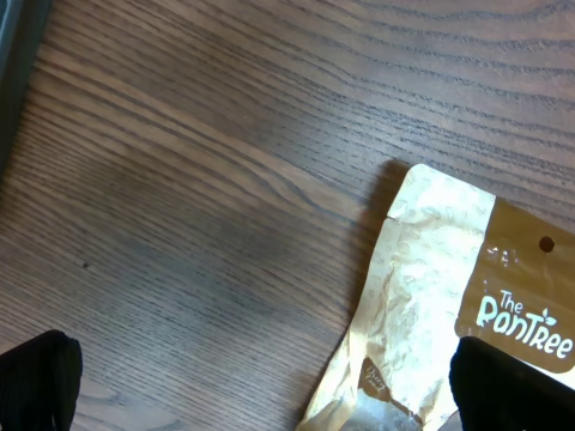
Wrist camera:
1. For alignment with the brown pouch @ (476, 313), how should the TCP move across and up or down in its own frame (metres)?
right 0.097 meters, down 0.043 meters
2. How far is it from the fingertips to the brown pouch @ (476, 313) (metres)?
0.125 meters
